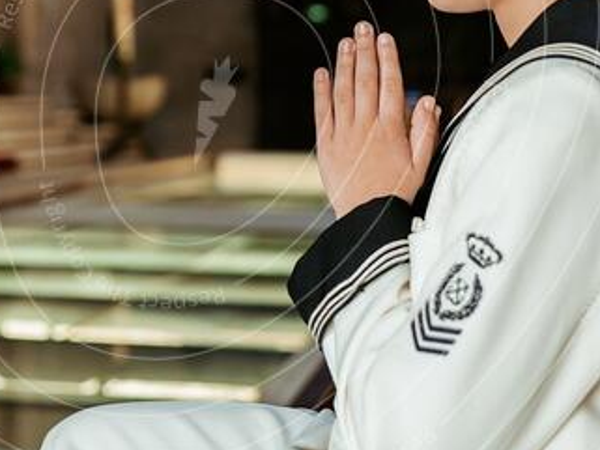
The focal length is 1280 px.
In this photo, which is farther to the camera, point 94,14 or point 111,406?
point 94,14

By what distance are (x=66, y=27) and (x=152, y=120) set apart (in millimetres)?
766

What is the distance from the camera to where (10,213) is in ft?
19.2

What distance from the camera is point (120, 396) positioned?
2535mm

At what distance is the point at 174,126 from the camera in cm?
775

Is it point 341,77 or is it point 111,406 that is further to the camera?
point 111,406

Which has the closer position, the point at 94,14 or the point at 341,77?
the point at 341,77

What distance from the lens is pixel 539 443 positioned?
80cm

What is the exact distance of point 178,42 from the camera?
832 cm

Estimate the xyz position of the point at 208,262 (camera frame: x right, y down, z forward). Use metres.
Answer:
(-0.34, 0.14, 4.77)

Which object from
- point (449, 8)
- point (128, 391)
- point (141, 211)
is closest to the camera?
point (449, 8)

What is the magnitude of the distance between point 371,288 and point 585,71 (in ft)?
0.61

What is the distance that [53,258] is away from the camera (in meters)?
4.73

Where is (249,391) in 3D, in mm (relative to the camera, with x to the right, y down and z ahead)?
(-108, 350, 2722)

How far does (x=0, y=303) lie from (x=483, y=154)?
132 inches

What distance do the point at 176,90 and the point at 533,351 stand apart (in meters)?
7.35

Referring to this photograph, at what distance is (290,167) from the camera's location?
23.4ft

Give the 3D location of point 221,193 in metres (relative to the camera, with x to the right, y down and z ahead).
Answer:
(-0.37, -0.15, 5.98)

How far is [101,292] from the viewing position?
12.8ft

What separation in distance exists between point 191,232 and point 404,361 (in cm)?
408

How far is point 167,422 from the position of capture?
100 cm

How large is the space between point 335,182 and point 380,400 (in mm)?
155

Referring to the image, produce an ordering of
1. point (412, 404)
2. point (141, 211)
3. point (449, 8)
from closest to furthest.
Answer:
point (412, 404), point (449, 8), point (141, 211)
